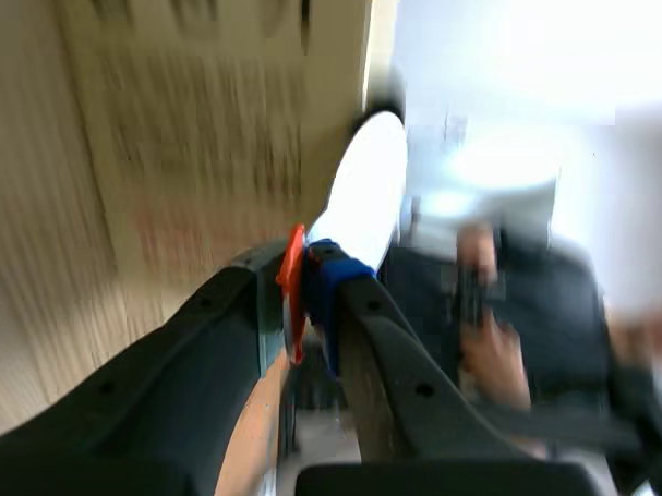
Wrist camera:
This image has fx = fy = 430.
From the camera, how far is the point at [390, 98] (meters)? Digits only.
0.15
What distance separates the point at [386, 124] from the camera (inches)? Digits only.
6
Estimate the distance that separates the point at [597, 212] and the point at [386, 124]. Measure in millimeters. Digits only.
2846
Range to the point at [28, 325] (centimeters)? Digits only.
15
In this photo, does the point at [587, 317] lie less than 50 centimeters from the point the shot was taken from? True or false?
False
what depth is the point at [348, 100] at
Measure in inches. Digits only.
5
